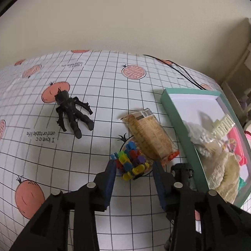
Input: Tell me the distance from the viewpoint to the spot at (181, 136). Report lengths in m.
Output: ~0.189 m.
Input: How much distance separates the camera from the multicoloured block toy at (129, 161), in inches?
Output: ~5.5 in.
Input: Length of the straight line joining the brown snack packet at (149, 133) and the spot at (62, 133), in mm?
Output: ~139 mm.
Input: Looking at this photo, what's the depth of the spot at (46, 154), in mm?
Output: ~151 mm.
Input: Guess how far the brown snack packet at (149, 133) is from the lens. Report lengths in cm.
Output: ~16.8 cm.
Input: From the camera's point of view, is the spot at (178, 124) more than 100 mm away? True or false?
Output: True.
